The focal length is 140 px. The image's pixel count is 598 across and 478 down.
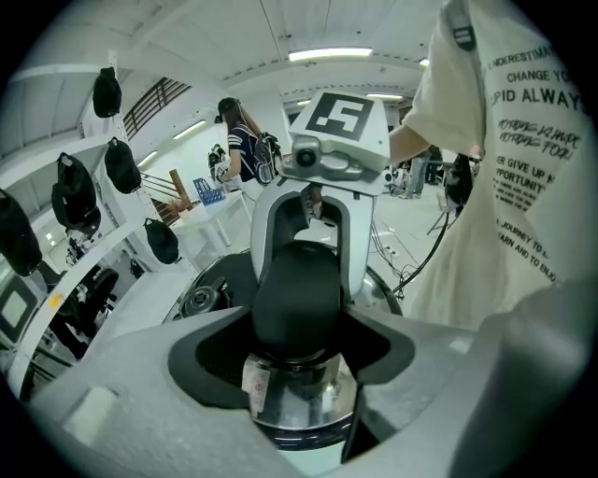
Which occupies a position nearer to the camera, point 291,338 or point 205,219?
point 291,338

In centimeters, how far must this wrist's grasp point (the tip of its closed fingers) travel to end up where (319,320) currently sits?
2.4

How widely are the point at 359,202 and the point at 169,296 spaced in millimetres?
930

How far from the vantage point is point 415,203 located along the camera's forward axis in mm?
2041

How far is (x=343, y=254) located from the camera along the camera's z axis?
105 mm

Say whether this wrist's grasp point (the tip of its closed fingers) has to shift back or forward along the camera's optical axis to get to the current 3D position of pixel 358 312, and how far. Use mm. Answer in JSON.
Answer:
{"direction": "back", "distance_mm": 24}

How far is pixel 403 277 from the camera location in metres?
1.040

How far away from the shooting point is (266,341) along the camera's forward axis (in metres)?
0.082

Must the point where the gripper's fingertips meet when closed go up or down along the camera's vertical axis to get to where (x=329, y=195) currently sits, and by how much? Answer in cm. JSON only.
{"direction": "up", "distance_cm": 9.0}

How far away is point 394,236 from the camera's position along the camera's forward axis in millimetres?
1496

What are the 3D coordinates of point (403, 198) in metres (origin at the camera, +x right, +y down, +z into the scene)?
(2.081, -0.742, 2.290)

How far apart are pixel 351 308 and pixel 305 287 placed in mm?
39

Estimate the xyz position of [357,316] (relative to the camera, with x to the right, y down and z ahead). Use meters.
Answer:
(0.040, 0.052, 0.081)

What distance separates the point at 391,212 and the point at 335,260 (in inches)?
94.50

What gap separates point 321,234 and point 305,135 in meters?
1.825

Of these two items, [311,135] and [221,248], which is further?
[221,248]

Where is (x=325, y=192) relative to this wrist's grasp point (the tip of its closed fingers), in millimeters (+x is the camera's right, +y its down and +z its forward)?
(19, -93, 13)

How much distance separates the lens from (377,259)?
1.279m

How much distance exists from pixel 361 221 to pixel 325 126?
89 millimetres

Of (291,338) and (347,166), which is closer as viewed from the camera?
(291,338)

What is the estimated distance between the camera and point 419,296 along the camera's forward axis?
0.864m

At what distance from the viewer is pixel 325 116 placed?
0.338ft

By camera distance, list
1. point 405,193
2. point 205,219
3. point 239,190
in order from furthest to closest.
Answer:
point 405,193 > point 239,190 > point 205,219

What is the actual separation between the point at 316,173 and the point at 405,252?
1.615 metres

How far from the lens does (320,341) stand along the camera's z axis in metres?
0.081

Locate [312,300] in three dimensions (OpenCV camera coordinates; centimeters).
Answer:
(1.2, 4.5, 9.5)

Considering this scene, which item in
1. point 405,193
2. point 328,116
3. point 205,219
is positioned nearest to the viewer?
point 328,116
